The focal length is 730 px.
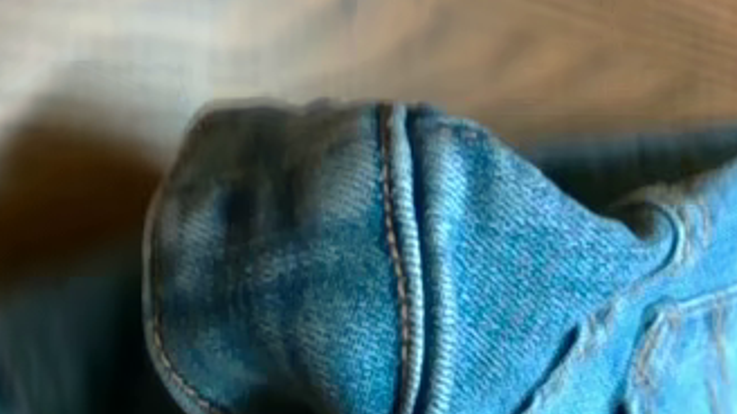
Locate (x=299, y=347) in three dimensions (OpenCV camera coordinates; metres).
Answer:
(-0.009, 0.017, 0.089)

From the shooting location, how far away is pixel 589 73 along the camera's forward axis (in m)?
0.235

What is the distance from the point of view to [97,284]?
0.154 metres

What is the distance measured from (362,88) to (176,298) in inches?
3.96

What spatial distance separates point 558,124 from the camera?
23.0cm

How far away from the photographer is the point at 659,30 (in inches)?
9.90

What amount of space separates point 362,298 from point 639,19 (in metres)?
0.194

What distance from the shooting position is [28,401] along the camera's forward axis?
15.2 cm

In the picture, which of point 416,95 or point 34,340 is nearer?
point 34,340

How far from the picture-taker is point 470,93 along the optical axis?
21.0 cm

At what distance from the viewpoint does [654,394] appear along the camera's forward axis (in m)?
0.268

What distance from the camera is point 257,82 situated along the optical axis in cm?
17.4

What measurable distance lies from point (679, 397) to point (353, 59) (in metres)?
0.189

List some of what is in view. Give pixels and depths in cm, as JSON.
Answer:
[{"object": "waistband", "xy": [311, 295], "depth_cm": 9.1}]

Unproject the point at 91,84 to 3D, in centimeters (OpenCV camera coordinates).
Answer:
(-5.8, -2.6, 15.4)

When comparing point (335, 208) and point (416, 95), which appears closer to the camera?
point (335, 208)

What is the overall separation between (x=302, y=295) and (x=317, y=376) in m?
0.011

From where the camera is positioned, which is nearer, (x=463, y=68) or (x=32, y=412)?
(x=32, y=412)
